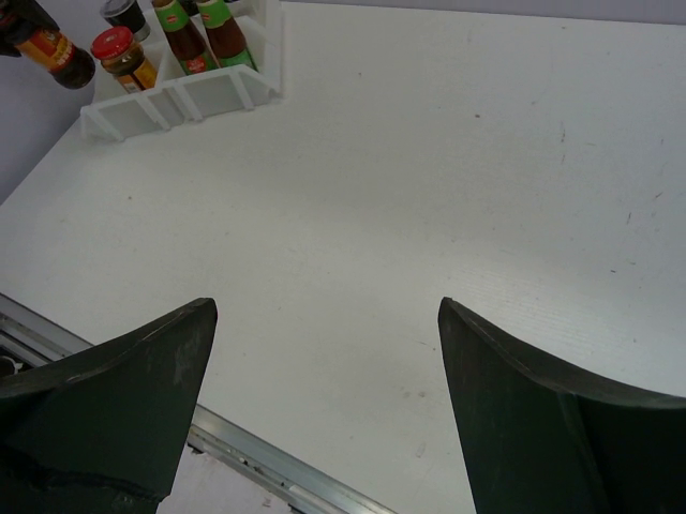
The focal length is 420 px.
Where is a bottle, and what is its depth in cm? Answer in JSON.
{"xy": [187, 43], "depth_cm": 61.6}
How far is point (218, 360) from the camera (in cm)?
48.6
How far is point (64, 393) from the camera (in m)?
0.07
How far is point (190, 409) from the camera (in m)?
0.13
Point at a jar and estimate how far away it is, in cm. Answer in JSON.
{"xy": [120, 54], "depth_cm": 61.2}
